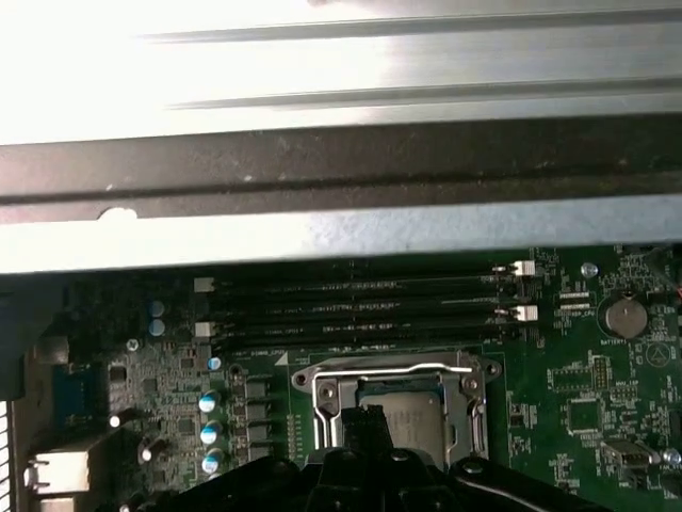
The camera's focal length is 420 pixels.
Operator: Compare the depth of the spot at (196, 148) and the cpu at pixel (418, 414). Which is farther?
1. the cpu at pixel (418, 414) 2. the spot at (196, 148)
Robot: 1. the cpu at pixel (418, 414)
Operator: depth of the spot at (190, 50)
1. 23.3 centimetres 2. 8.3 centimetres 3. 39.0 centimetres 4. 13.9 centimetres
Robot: 1. 23.3 centimetres
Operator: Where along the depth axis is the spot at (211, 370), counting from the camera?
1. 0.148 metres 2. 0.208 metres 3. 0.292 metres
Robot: 2. 0.208 metres
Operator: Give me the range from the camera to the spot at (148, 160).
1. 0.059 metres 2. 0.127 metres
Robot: 1. 0.059 metres
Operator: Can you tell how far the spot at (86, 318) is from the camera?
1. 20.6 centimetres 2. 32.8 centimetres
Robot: 1. 20.6 centimetres
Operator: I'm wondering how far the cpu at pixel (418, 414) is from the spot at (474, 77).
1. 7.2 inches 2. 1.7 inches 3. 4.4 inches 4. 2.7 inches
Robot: 1. 7.2 inches
